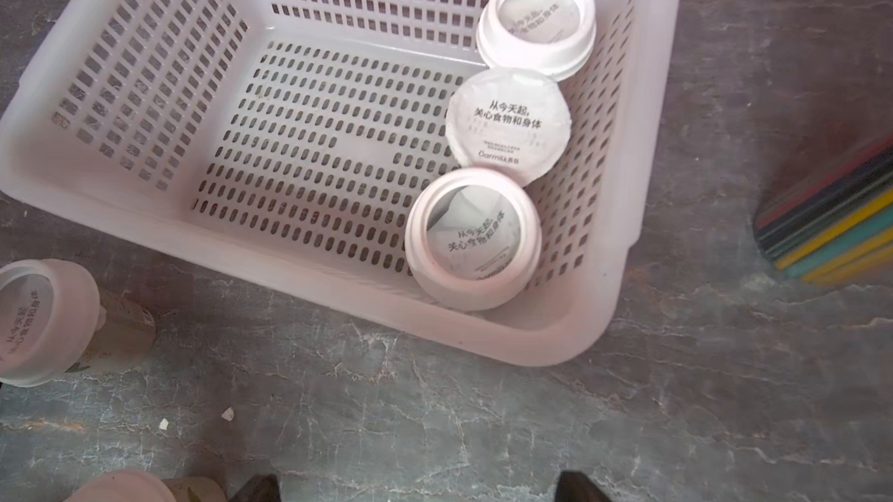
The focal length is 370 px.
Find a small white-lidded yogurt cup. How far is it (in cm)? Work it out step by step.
Position in the image: (538, 14)
Endpoints: (483, 9), (595, 33)
Size in the image = sqrt((595 - 483)^2 + (33 - 9)^2) = 115 px
Physical size: about 6.7 cm
Distance from the camera = focal length * physical size / size in the image = 370 * 6.7 / 115 = 21.6 cm
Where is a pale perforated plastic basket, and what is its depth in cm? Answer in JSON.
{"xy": [221, 122], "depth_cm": 32.7}
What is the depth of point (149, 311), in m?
0.293
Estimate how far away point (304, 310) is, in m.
0.281
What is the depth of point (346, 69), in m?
0.328
